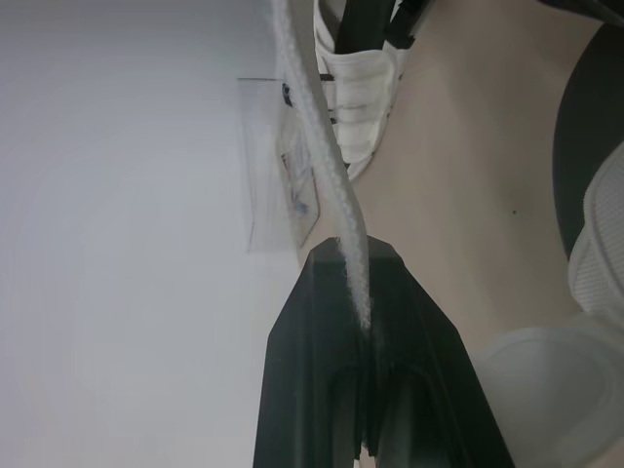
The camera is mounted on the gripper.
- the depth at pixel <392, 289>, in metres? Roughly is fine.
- Around 0.06 metres.
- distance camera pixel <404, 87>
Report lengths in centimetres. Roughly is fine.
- It's 32 centimetres away.
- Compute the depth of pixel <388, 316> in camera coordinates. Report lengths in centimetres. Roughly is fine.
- I'd say 6 centimetres.
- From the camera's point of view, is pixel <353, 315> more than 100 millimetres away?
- No
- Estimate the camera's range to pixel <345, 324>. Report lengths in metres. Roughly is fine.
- It's roughly 0.06 metres from the lens.
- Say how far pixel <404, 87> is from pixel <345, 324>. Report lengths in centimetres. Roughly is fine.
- The distance is about 31 centimetres.
